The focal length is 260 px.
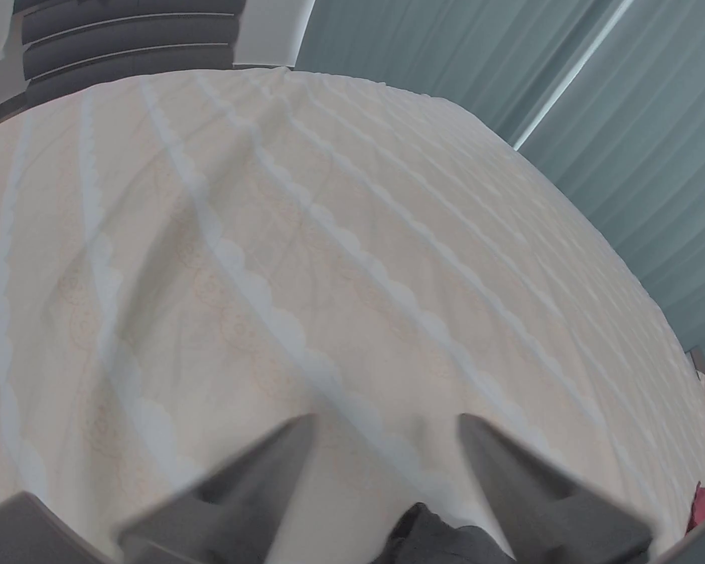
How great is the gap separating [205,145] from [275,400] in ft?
0.679

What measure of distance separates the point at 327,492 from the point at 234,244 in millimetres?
140

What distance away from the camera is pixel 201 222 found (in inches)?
5.92

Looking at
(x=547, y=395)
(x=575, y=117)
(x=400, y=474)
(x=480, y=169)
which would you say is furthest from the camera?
(x=575, y=117)

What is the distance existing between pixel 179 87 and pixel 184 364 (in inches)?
13.13

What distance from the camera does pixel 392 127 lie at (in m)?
0.366

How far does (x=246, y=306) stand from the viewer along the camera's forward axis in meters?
0.134

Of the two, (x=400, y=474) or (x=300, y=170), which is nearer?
(x=400, y=474)

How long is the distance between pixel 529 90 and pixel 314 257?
4.175 feet

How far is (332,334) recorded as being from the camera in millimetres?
141

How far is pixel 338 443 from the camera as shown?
0.108m

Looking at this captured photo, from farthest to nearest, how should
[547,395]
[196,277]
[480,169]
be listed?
[480,169], [547,395], [196,277]

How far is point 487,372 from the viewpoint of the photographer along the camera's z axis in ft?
0.518

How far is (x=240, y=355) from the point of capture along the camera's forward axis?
0.118 m

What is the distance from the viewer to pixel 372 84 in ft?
1.690

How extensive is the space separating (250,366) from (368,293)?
82 millimetres

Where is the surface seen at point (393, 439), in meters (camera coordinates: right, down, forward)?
(0.019, 0.078, 0.116)

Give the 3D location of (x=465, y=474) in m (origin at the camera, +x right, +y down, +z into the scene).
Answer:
(0.059, 0.105, 0.112)

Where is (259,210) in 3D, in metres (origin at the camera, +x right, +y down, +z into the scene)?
(-0.065, -0.049, 0.173)

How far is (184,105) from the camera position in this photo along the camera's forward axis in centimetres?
22.2

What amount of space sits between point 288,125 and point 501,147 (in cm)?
67.3

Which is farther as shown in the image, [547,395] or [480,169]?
[480,169]

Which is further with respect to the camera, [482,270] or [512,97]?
[512,97]
